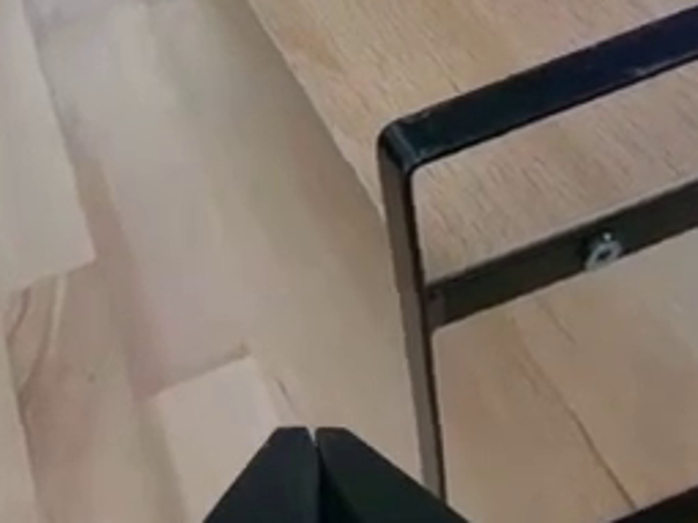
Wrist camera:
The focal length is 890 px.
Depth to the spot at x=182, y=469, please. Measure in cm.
31.3 cm.
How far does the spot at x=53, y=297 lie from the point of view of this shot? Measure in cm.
37.3 cm.
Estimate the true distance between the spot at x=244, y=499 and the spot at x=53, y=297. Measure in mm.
315 mm.
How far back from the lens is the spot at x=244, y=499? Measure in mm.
81 mm.
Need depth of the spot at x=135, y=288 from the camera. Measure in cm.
37.1 cm.
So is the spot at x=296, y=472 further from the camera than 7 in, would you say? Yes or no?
No.
